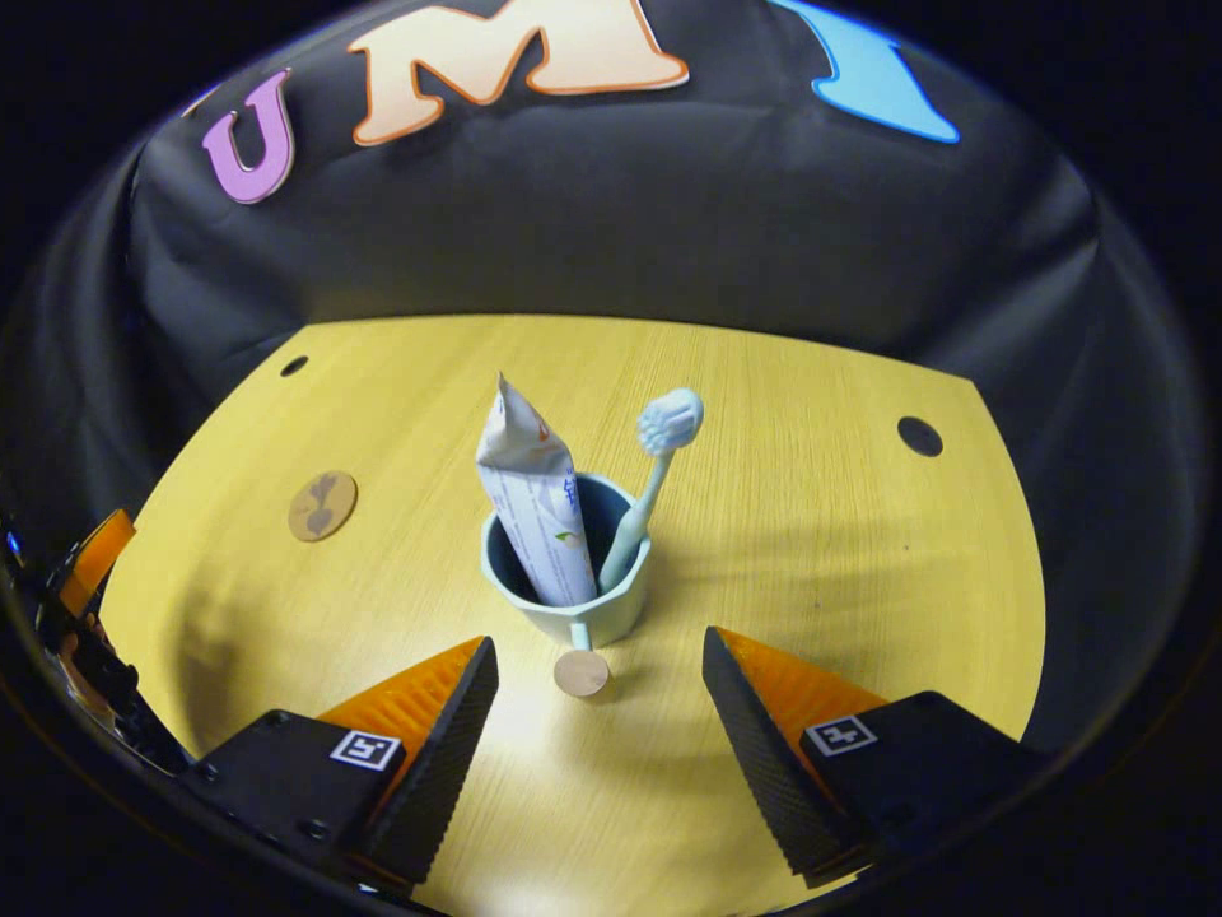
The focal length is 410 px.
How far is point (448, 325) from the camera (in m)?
0.526
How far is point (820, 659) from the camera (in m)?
0.196
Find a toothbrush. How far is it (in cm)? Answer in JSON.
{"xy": [672, 418], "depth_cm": 10.8}
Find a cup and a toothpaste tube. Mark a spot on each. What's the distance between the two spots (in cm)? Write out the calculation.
Cup: at (587, 625), depth ≈ 16.2 cm
Toothpaste tube: at (525, 460), depth ≈ 16.6 cm
Difference in the image plane ≈ 8.4 cm
Depth difference = 16.6 − 16.2 = 0.4 cm
Distance = √(difference in the image plane² + depth difference²) = √(8.4² + 0.4²) = 8.4 cm
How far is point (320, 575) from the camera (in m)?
0.270
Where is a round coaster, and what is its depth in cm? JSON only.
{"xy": [321, 504], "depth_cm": 32.0}
